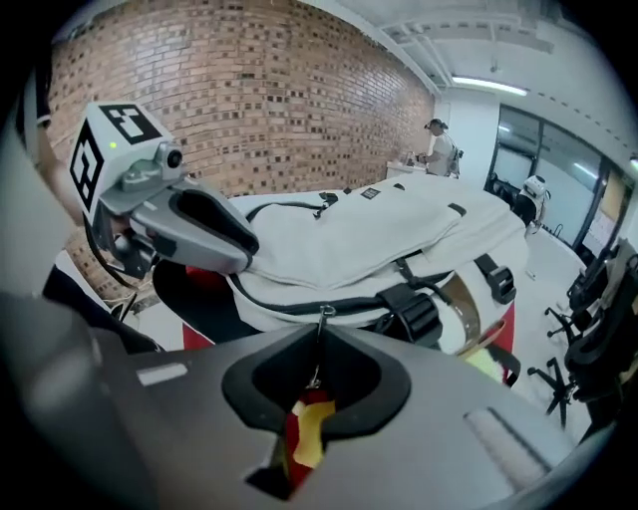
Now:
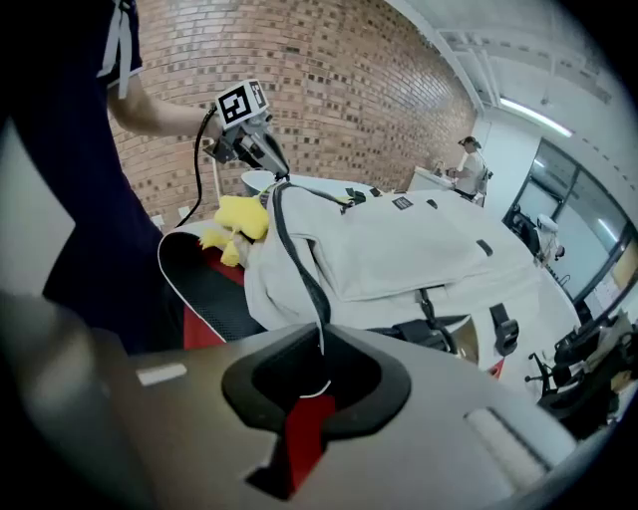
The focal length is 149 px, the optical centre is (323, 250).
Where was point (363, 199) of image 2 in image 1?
[335, 199]
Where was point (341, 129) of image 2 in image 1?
[308, 142]
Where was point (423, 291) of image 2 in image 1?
[400, 260]
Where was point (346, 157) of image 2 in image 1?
[319, 168]
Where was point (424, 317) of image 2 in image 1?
[404, 280]
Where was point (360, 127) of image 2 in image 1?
[325, 136]
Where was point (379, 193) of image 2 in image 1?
[350, 191]
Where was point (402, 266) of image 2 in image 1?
[376, 244]
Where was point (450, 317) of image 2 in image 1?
[432, 276]
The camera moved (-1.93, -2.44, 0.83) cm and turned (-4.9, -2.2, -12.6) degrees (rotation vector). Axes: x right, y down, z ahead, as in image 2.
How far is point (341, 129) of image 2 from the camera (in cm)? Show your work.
Same point in image 1: (308, 142)
Lens distortion: too large to triangulate
Depth by eye ≈ 107.1 cm
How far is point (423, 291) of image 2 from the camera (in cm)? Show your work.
Same point in image 1: (400, 260)
Lens distortion: too large to triangulate
Depth by eye ≈ 12.9 cm
